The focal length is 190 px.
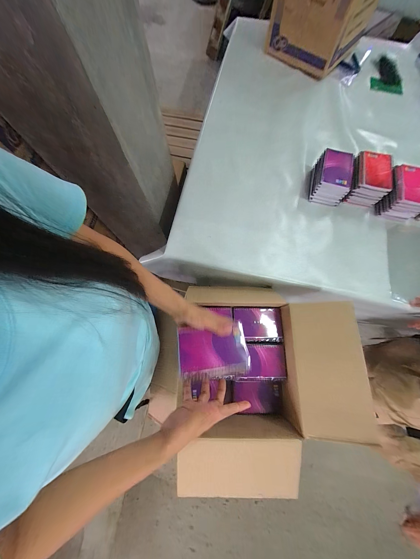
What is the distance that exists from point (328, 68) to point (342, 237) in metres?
0.809

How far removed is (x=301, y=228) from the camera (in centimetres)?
63.0

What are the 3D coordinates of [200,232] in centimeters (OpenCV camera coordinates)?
(-2.9, -14.8, 60.8)

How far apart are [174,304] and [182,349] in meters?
0.088

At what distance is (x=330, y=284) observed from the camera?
0.577m

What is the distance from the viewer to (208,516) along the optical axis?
116.6cm

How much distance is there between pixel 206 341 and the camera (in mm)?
372

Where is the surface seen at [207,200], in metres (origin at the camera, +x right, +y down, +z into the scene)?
(-0.007, -0.258, 0.628)

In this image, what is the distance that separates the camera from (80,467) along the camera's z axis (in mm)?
292

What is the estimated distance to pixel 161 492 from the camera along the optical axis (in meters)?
1.199

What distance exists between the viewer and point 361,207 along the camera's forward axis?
656 millimetres

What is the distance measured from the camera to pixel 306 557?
3.891ft

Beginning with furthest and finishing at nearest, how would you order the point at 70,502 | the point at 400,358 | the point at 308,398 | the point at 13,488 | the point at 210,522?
the point at 210,522 → the point at 400,358 → the point at 308,398 → the point at 70,502 → the point at 13,488

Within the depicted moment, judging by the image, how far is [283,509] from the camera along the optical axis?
1.183m

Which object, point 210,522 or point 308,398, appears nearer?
point 308,398

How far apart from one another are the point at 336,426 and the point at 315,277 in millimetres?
367

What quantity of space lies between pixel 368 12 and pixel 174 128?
158.8 centimetres

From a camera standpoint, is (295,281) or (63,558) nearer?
(295,281)

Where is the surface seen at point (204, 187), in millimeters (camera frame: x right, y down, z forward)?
(-17, -304, 639)

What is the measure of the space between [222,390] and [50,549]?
0.965ft

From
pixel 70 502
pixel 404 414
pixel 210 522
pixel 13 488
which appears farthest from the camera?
pixel 210 522

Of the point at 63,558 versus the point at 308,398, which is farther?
the point at 63,558

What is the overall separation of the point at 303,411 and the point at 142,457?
363 millimetres
